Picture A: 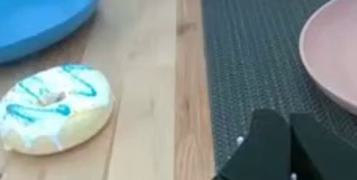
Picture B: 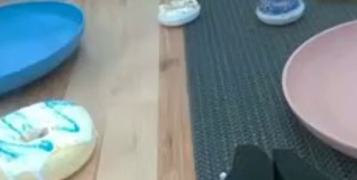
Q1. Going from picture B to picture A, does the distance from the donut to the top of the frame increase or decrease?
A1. decrease

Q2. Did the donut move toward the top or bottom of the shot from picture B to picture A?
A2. top

